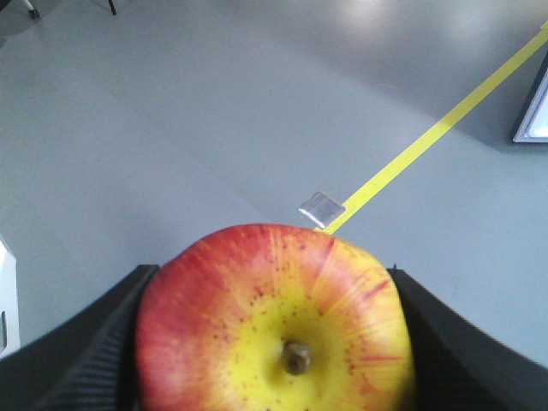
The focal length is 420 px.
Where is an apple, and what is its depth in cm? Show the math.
Position in the image: (271, 317)
Opposite edges: (137, 317), (403, 317)
Size in pixels = 403 - 137 = 266 px
Physical size ≈ 6.2 cm
Distance = focal length * physical size / size in pixels = 420 * 6.2 / 266 = 9.8 cm
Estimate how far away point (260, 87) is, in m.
1.843
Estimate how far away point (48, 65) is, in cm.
209.8
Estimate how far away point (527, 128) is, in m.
1.394
